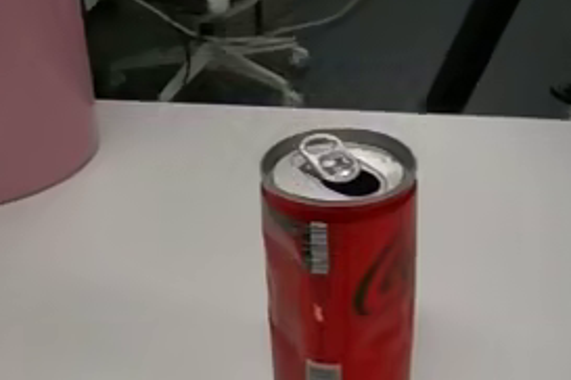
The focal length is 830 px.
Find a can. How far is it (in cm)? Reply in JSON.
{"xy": [337, 228], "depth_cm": 25.7}
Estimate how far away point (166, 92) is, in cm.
263.1
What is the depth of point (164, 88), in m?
2.641
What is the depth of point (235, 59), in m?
2.725
